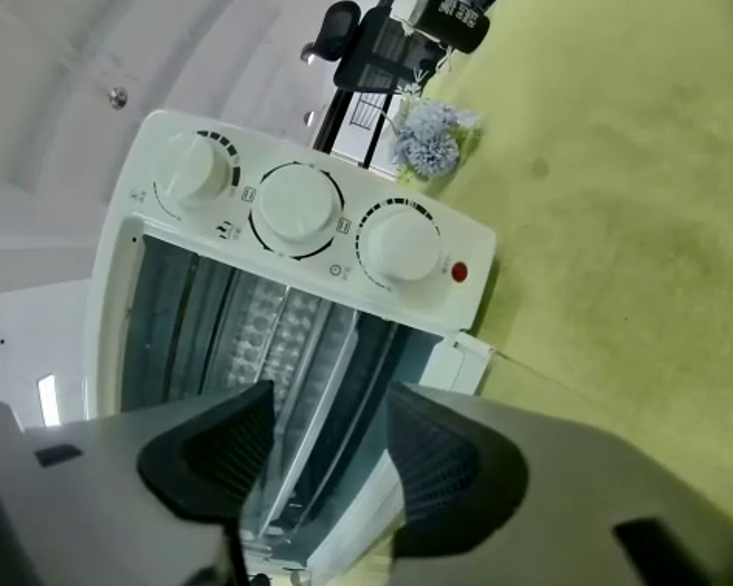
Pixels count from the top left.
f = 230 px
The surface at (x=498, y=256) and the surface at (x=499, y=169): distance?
about 9.3 cm

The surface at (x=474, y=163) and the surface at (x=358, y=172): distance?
about 19.3 cm

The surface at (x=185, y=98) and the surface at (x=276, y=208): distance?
about 440.5 cm

